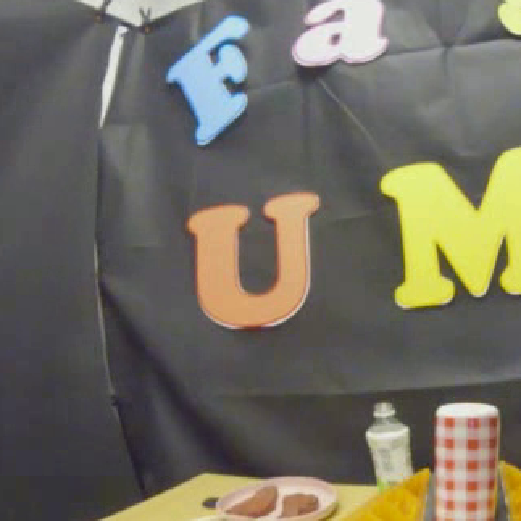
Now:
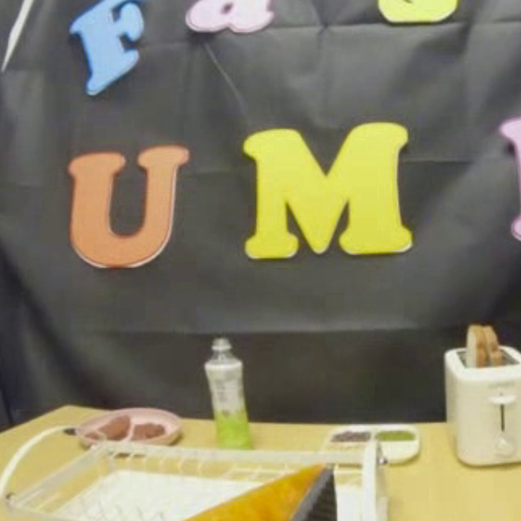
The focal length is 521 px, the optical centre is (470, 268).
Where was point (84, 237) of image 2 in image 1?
[213, 298]
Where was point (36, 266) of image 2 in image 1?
[163, 332]
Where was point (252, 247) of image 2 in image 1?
[403, 295]
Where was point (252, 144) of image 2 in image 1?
[389, 182]
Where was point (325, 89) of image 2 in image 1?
[460, 115]
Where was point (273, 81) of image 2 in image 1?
[401, 112]
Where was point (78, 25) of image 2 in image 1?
[174, 72]
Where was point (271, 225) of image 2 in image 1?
[422, 269]
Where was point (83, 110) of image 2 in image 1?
[194, 162]
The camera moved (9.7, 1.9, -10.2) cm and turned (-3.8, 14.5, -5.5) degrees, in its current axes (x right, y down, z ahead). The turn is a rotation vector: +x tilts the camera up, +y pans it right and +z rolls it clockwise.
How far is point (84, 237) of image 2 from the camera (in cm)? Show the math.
In image 1: (213, 298)
Lens distortion: too large to triangulate
Depth by eye ≈ 94.7 cm
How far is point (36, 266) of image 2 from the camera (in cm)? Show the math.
In image 1: (163, 332)
Lens distortion: too large to triangulate
Depth by eye ≈ 90.8 cm
